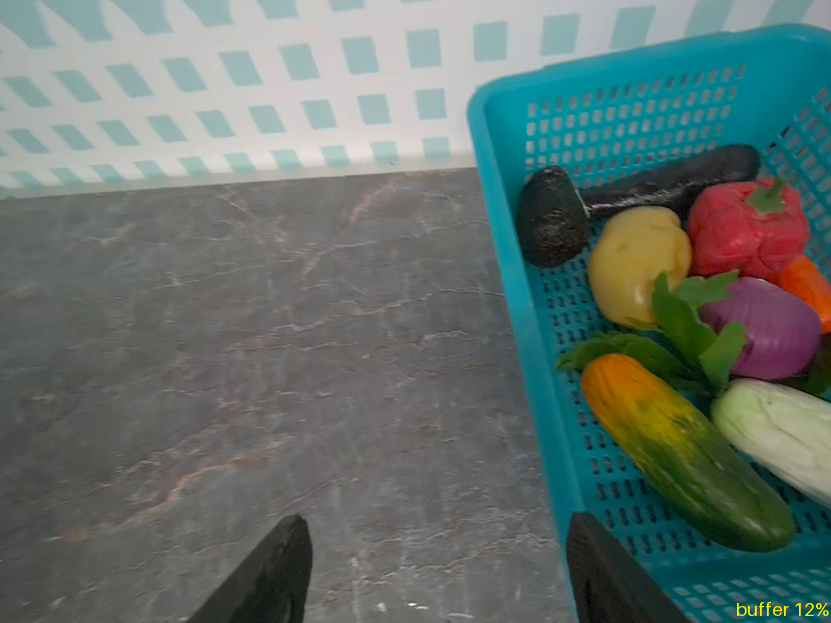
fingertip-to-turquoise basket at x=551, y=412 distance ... 3.9 inches
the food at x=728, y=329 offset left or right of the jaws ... 6.1 inches right
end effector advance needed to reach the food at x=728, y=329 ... 4.5 inches
